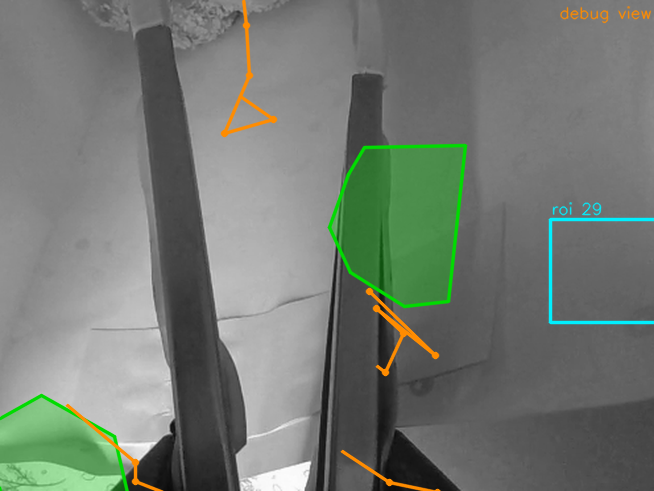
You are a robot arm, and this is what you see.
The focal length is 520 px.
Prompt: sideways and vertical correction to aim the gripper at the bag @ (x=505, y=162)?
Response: right 10.0 cm, then up 1.9 cm

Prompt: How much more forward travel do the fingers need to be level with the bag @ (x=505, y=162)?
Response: 15.2 cm

